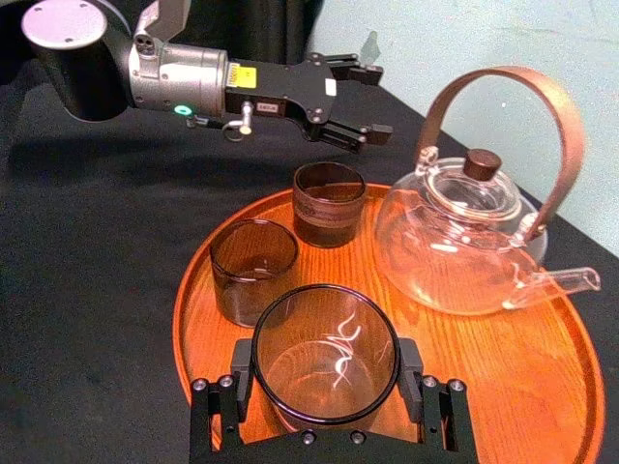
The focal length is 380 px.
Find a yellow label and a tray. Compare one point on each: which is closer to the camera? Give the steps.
Yellow label: pixel (242, 76), depth: about 33.3 cm
Tray: pixel (527, 364), depth: about 29.3 cm
Depths: 29.3 < 33.3
Answer: tray
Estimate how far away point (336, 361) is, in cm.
20.7
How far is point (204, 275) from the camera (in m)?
0.339
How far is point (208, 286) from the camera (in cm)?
32.9
